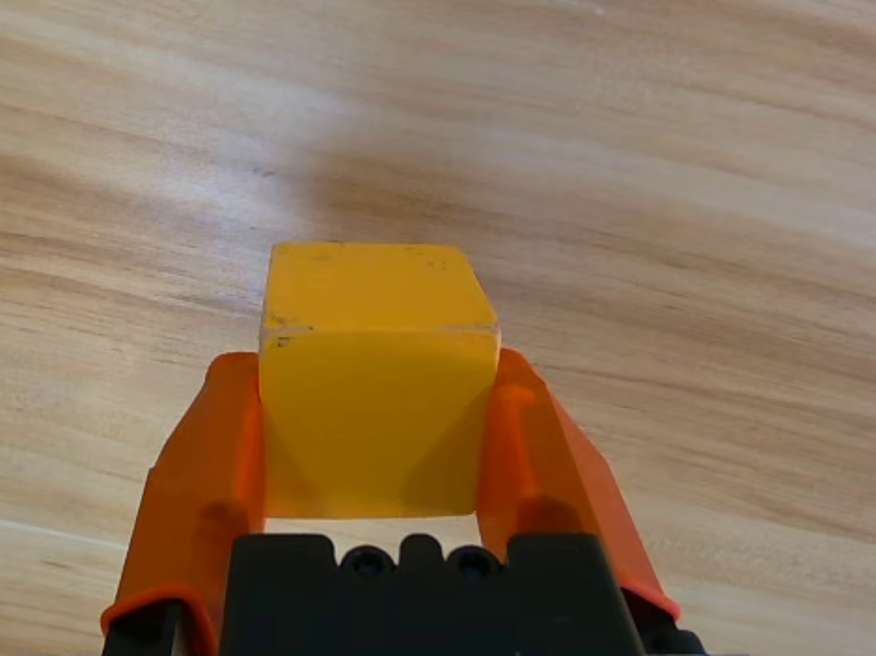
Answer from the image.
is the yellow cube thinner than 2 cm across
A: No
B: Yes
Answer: A
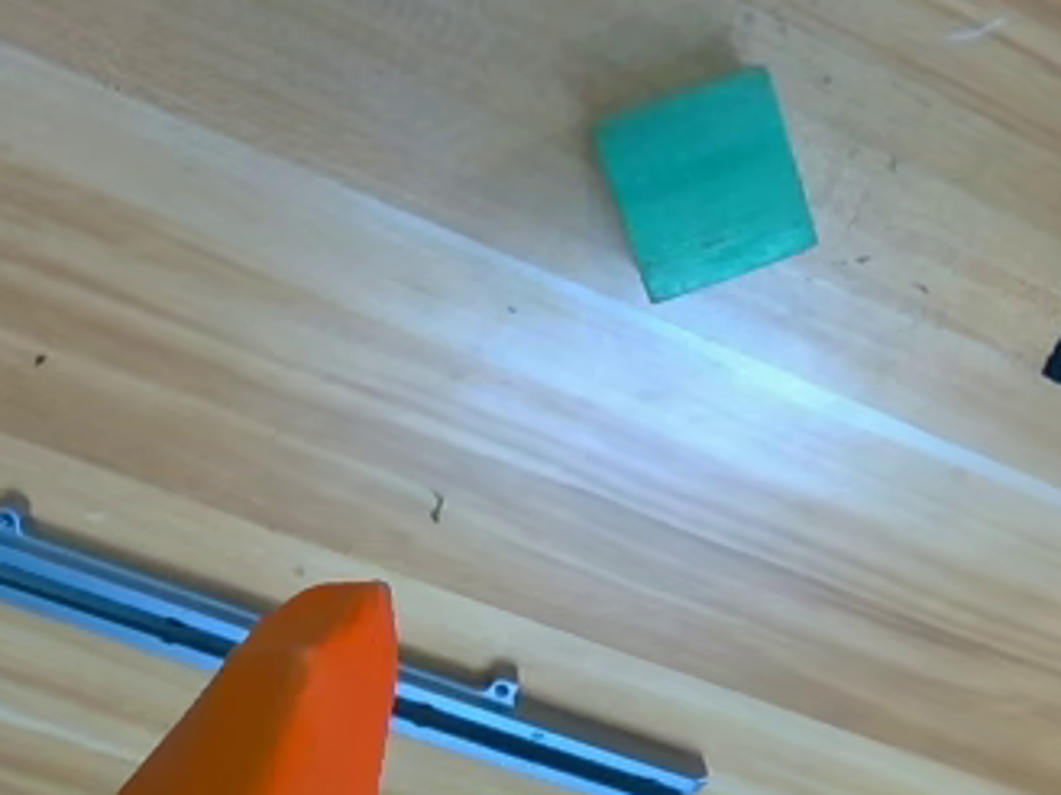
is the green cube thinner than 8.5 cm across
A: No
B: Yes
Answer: B
